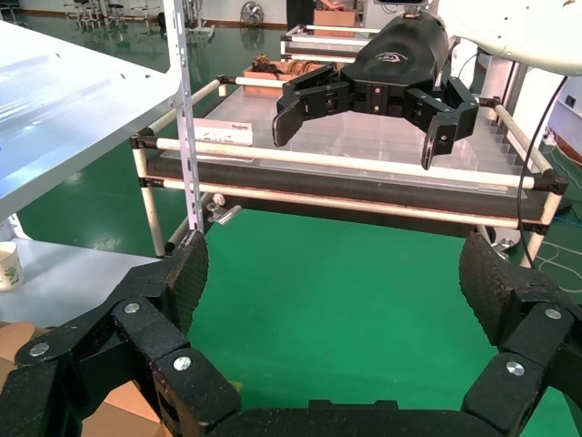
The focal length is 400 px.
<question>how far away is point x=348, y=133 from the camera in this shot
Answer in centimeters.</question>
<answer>~119.9 cm</answer>
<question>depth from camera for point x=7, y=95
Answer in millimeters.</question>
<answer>~536 mm</answer>
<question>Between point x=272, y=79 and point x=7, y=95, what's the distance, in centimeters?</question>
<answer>~93.6 cm</answer>
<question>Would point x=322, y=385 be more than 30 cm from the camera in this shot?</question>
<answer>yep</answer>
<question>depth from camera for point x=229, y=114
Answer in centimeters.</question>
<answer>~123.2 cm</answer>
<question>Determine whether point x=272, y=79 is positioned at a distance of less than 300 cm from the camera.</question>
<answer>yep</answer>
